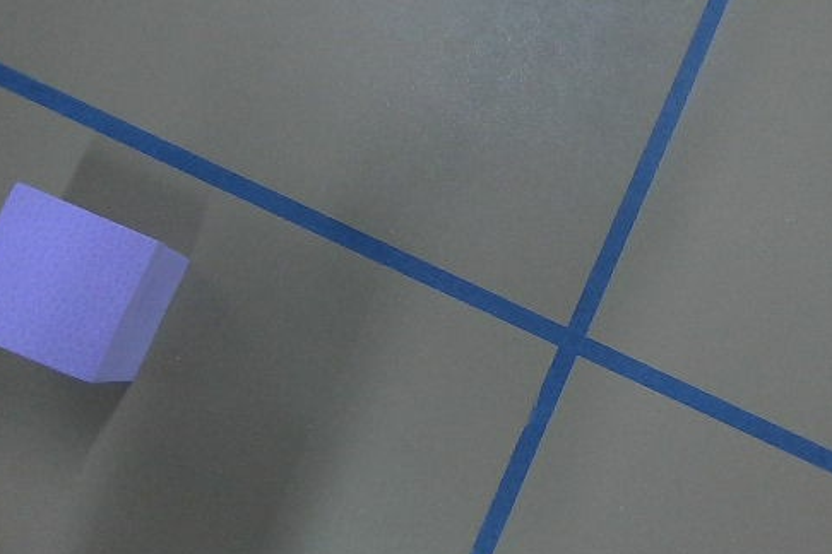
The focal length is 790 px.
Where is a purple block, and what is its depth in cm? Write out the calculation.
Pixel: (71, 289)
Endpoints: (36, 361), (98, 216)
Apparent size = sqrt((98 - 36)^2 + (361 - 216)^2) = 158 px
Actual size ≈ 6.0 cm
Depth = focal length * actual size / apparent size = 790 * 6.0 / 158 = 30.0 cm
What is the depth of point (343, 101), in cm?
39.0
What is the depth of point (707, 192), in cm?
40.4
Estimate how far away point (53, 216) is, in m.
0.310
